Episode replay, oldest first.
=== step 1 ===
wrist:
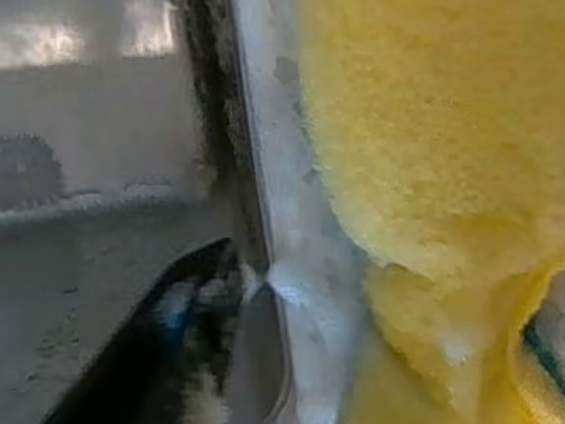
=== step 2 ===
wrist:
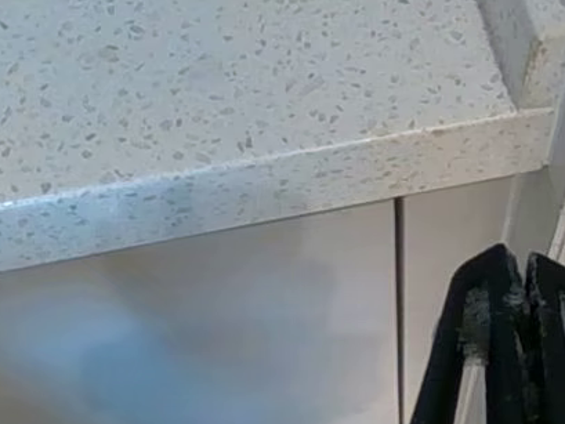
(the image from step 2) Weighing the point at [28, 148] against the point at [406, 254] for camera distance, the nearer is the point at [28, 148].
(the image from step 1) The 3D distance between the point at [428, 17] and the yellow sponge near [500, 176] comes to 2.3 centimetres.
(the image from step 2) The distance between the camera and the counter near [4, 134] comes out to 33.1 centimetres.
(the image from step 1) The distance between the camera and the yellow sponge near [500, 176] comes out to 11.8 centimetres.
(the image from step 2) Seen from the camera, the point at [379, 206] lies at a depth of 36.7 centimetres.
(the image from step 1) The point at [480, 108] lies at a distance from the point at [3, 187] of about 25.8 centimetres.
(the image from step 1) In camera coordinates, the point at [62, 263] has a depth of 29.0 centimetres.
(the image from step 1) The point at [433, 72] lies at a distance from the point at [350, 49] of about 1.1 centimetres.
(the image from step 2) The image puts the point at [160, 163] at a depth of 31.8 centimetres.
